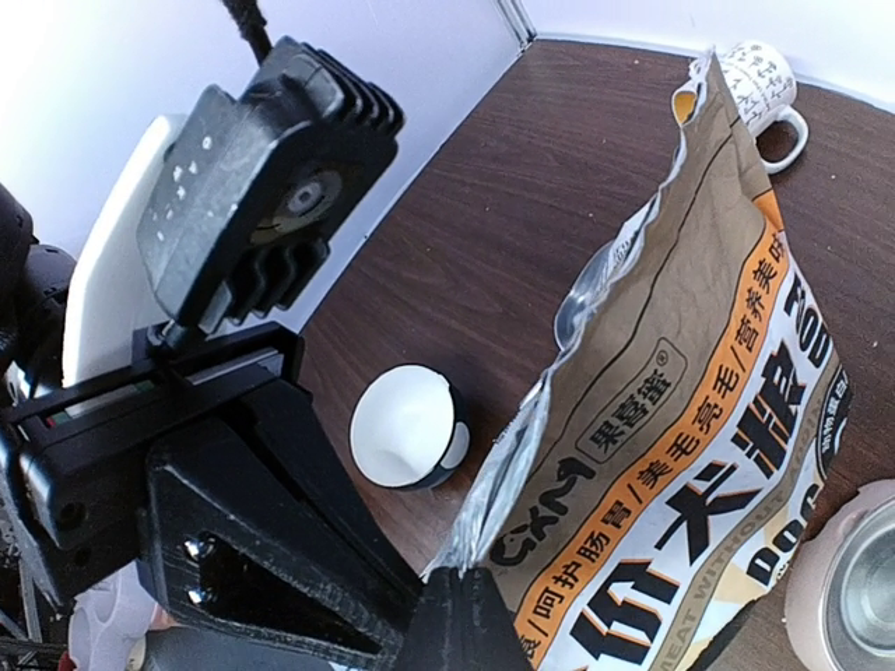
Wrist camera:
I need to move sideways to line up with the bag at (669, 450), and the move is 6 cm right.
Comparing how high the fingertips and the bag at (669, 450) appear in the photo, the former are lower.
